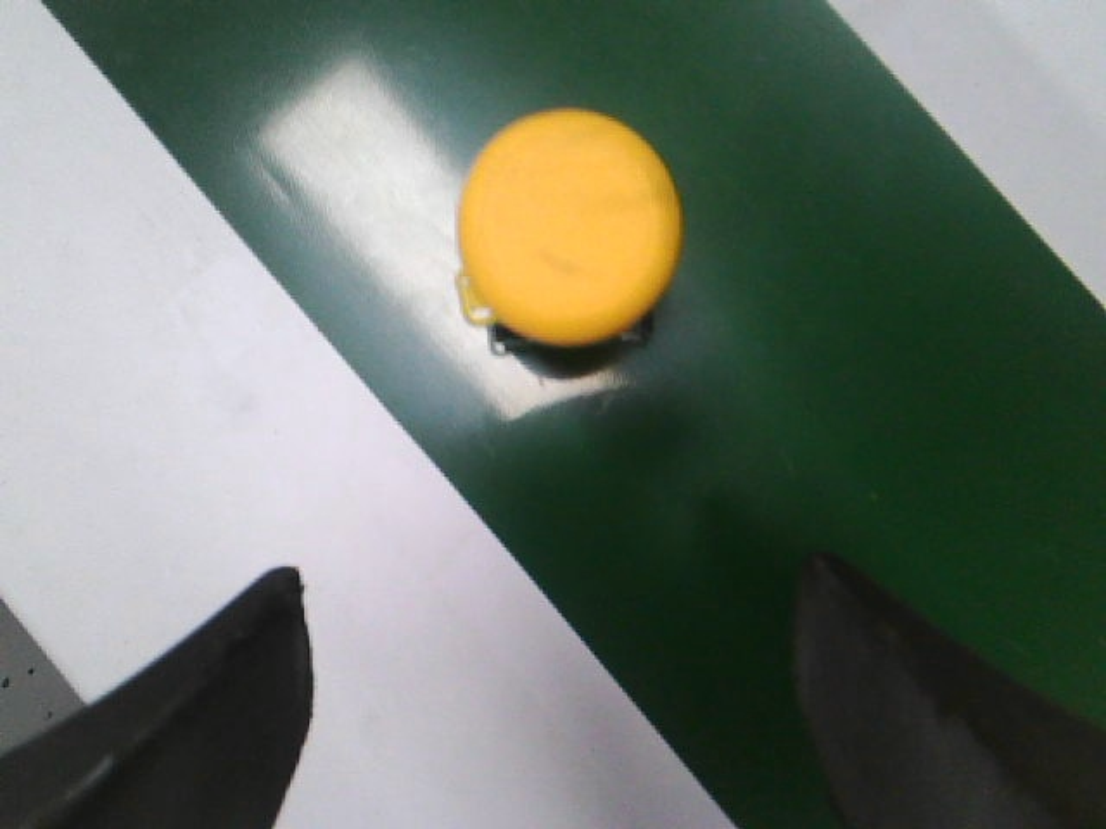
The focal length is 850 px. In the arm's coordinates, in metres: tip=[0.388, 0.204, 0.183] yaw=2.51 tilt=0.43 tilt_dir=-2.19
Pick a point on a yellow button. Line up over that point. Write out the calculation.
Yellow button: at (571, 228)
Spot straight below the gripper: (567, 550)
Gap right in the picture ~ 0.001 m
Gap up in the picture ~ 0.061 m
Picture right, in the arm's axes = (cos(yaw), sin(yaw)) = (cos(2.51), sin(2.51)) = (-0.807, 0.590)
Picture up, in the arm's axes = (-sin(yaw), cos(yaw)) = (-0.590, -0.807)
Move = gap right * picture right + gap up * picture up = 0.001 * (-0.807, 0.590) + 0.061 * (-0.590, -0.807) = (-0.037, -0.049) m
Target = tip + move = (0.388, 0.204) + (-0.037, -0.049) = (0.351, 0.155) m
Length of the move = sqrt((-0.037)**2 + (-0.049)**2) = 0.061 m
Lined up already (within 0.02 m)? 0.061 >= 0.02, so no
